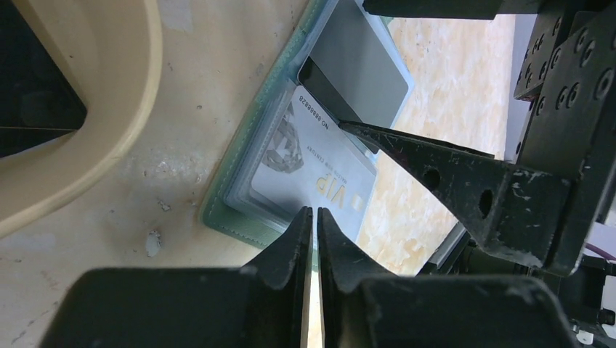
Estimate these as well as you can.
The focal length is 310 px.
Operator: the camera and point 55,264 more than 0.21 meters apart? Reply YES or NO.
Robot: NO
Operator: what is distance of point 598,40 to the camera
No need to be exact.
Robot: 8 centimeters, roughly.
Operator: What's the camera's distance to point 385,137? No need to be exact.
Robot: 14 centimeters or so.
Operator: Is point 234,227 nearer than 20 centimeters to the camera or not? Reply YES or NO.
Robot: YES
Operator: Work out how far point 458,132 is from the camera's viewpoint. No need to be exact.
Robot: 36 centimeters from the camera.
